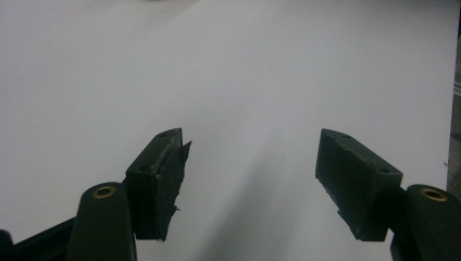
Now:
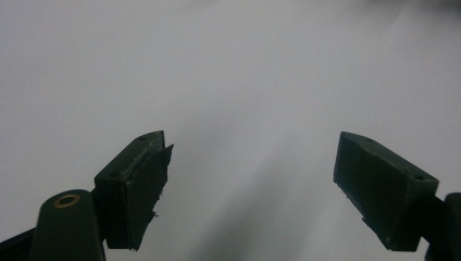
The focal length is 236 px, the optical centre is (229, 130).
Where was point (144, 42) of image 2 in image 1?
[98, 74]
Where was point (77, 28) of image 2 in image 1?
[26, 64]
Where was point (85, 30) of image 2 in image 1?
[34, 66]
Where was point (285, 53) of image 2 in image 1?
[247, 70]
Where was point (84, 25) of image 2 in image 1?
[33, 60]
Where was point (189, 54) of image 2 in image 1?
[147, 82]
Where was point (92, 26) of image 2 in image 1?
[42, 60]
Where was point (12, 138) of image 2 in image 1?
out of view
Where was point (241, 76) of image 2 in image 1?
[202, 101]
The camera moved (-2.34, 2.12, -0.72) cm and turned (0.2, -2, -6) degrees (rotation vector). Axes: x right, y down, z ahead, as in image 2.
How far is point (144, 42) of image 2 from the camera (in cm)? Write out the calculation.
In image 1: (98, 74)
Lens distortion: small
With the camera's turn undone = (98, 74) rotated by (-0.2, 2, 6) degrees = (115, 63)
Shift in x = 115 - 144 = -29 px
Pixels from centre = 115 - 229 = -114 px
Depth = (focal length * move right - pixels from centre * move ahead) / shift = (236 * (-2.34) - (-114) * (-0.72)) / (-29) = (-552.24 - 82.08) / (-29) = -634.32 / (-29) = 21.9 cm
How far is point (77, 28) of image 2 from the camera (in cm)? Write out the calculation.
In image 1: (26, 64)
Lens distortion: small
With the camera's turn undone = (26, 64) rotated by (-0.2, 2, 6) degrees = (48, 47)
Shift in x = 48 - 77 = -29 px
Pixels from centre = 48 - 229 = -181 px
Depth = (focal length * move right - pixels from centre * move ahead) / shift = (236 * (-2.34) - (-181) * (-0.72)) / (-29) = (-552.24 - 130.32) / (-29) = -682.56 / (-29) = 23.5 cm
